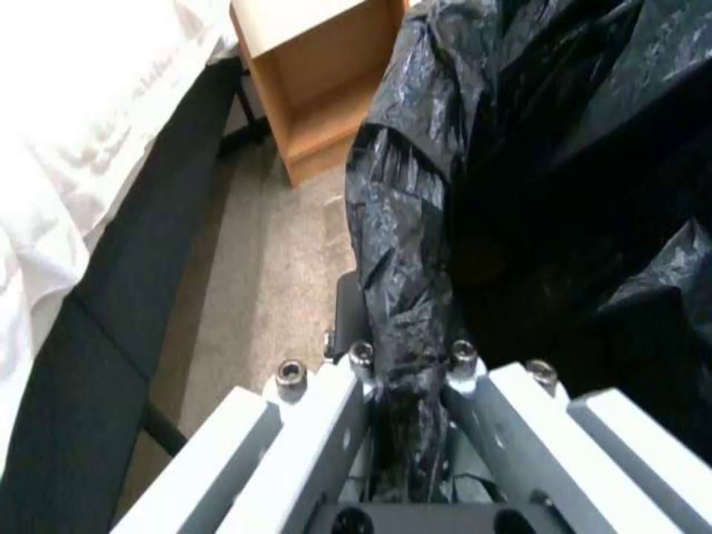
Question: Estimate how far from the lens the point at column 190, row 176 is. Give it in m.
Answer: 0.660 m

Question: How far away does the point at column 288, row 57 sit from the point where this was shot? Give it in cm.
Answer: 113.1 cm

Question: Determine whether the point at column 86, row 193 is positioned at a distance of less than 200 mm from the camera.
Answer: no

